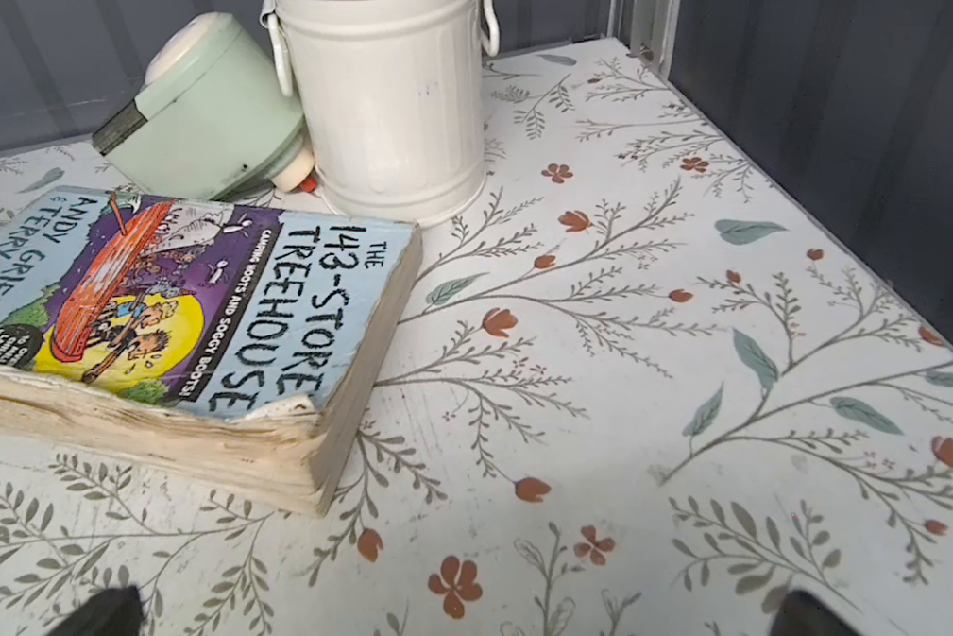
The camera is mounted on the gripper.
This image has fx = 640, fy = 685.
Question: in this photo, which way does the paperback book near x=131, y=315 have to slide to end up at the pencil pot near x=387, y=102: right or left?
Answer: Right

Question: Using the pencil pot near x=387, y=102 as the origin, is the paperback book near x=131, y=315 up or down along the image's vertical axis?
Answer: Down

